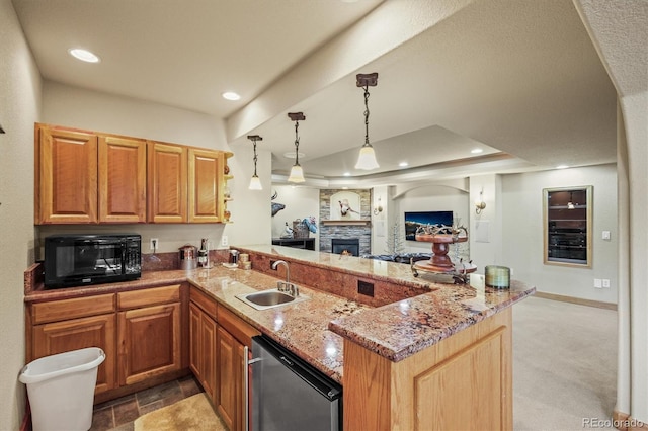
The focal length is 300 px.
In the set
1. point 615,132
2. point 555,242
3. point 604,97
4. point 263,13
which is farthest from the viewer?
point 555,242

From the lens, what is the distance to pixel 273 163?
5832 millimetres

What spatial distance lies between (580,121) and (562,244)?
136 inches

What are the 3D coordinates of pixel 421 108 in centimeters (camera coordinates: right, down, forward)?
(82, -90, 249)

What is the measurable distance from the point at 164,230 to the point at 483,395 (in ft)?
9.87

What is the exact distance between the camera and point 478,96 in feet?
7.45

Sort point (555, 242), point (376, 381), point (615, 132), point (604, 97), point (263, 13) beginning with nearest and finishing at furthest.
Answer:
1. point (376, 381)
2. point (263, 13)
3. point (604, 97)
4. point (615, 132)
5. point (555, 242)

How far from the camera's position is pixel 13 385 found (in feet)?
5.52

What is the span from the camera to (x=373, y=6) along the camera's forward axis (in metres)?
1.60

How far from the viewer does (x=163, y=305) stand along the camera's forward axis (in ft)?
8.27

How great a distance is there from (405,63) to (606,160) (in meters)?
4.68

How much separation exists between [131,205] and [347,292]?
2080 mm

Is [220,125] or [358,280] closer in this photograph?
[358,280]

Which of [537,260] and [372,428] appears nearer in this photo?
[372,428]

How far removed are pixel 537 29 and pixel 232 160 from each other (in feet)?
9.87

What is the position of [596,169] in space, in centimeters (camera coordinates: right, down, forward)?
(461, -78, 498)

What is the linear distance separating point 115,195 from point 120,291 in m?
0.83

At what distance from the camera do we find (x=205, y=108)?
10.3 ft

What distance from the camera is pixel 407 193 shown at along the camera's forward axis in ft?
26.6

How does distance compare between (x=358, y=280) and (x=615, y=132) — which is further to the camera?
(x=615, y=132)

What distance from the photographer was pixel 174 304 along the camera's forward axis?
8.43 feet

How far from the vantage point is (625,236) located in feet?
6.70

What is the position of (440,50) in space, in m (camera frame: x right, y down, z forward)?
(0.64, -0.90, 1.61)
